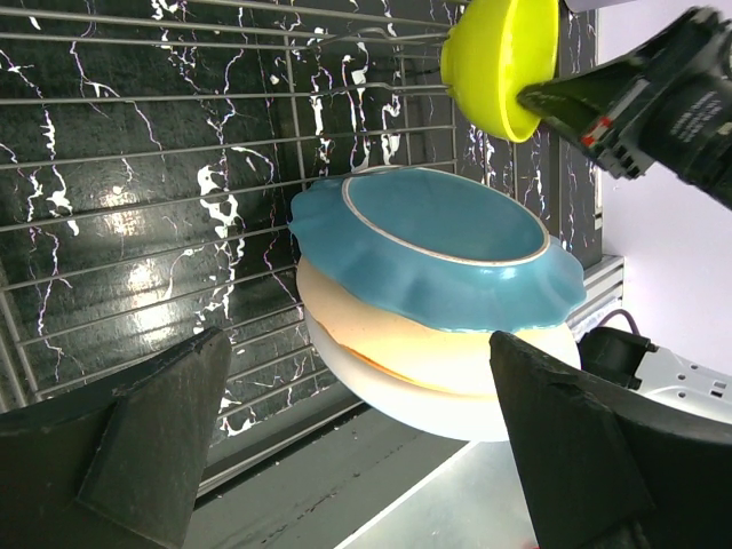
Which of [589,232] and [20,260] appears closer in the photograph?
[20,260]

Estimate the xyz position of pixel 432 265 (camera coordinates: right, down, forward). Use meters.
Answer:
(0.036, -0.007, 0.245)

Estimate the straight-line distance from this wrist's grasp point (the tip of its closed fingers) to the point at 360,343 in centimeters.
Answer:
10.4

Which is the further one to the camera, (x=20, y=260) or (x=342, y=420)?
(x=342, y=420)

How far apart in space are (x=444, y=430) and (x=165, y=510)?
0.176 meters

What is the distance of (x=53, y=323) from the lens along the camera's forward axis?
0.860 ft

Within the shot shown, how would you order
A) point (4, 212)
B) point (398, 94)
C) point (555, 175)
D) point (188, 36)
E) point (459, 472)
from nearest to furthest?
point (4, 212), point (188, 36), point (398, 94), point (459, 472), point (555, 175)

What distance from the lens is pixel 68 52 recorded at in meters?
0.249

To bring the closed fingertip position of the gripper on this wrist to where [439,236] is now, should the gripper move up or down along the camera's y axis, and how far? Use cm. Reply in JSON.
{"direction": "up", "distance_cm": 4.5}

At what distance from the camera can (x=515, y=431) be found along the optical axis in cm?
12.5

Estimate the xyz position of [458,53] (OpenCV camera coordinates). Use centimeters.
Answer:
(6.1, -15.3, 30.1)

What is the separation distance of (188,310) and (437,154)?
0.277 metres

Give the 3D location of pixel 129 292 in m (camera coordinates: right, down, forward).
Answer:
(-0.154, 0.009, 0.286)

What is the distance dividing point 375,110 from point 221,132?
0.468ft

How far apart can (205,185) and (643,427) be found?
11.68 inches

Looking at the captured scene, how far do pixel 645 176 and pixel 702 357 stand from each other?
309mm

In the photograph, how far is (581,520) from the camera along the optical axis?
8.7 cm

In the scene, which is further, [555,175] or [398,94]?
[555,175]

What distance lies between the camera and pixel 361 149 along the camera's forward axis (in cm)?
38.5

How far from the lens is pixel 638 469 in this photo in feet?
0.230

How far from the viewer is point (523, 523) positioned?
0.655m

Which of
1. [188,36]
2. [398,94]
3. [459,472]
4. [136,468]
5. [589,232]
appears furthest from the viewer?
[589,232]

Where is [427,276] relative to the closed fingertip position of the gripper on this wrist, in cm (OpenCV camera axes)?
(3.4, -2.1, 9.3)

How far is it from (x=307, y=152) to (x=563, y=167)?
399mm

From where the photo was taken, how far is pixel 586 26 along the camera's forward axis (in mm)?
583

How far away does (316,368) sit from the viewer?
0.388 m

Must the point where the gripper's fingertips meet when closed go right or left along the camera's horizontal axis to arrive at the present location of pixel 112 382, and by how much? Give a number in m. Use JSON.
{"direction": "left", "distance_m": 0.051}
